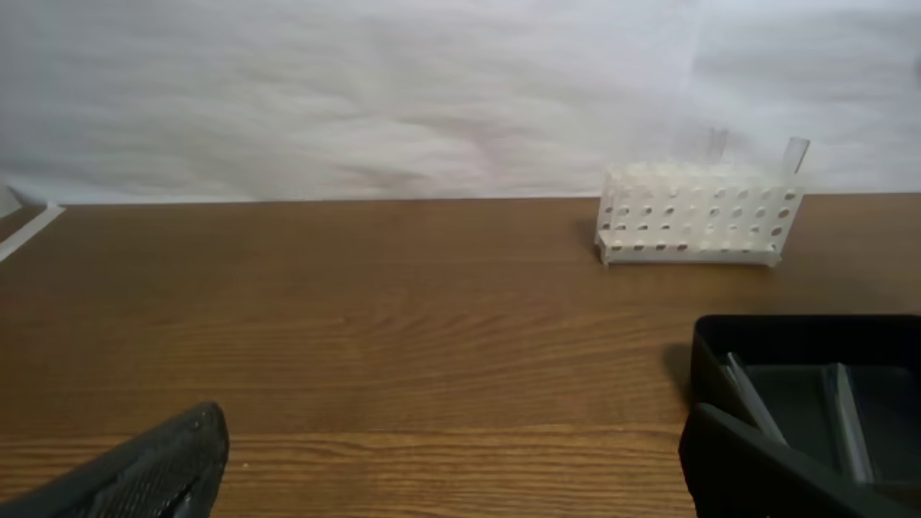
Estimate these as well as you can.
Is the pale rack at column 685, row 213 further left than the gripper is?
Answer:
nope
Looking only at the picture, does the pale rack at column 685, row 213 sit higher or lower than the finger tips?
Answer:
higher
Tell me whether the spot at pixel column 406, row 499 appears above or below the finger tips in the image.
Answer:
below
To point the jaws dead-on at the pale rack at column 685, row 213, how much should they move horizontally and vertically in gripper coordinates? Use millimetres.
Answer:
right by 217 mm; down by 84 mm
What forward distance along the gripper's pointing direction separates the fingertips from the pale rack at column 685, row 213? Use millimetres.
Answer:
approx. 359 mm
